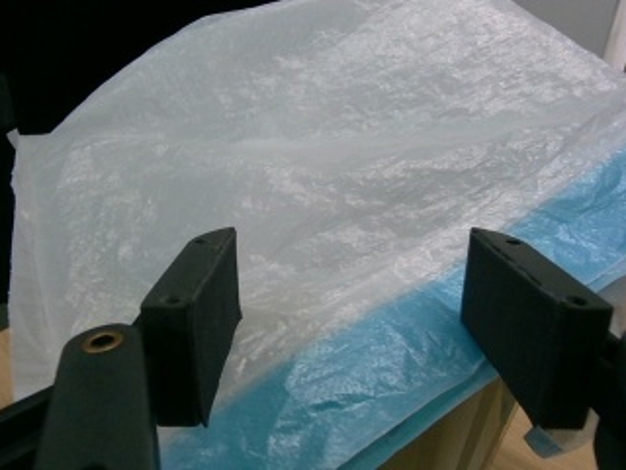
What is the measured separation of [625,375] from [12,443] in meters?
0.092

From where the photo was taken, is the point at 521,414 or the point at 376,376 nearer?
the point at 376,376

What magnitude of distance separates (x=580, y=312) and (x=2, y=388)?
0.433 m

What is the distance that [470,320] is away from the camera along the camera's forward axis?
98mm

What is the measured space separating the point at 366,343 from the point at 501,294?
32 mm

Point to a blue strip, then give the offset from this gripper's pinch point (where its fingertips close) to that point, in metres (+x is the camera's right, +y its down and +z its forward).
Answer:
(448, 361), offset (0.022, 0.023, -0.015)

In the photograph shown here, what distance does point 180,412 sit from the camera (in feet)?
0.244

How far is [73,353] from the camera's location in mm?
62

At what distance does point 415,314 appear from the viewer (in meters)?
0.108

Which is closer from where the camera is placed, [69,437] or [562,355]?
[69,437]

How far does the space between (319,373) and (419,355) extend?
24 mm

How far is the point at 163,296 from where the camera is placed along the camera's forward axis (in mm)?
71

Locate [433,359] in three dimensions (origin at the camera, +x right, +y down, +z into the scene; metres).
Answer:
(0.028, 0.029, 0.098)

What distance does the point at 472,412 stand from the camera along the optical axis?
0.143 meters

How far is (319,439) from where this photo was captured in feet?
0.289

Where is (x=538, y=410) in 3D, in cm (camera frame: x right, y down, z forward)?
(4.0, 3.1, 7.5)

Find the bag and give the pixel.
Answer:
(341, 147)

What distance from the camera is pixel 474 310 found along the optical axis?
0.096m

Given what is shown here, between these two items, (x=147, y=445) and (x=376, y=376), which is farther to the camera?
(x=376, y=376)
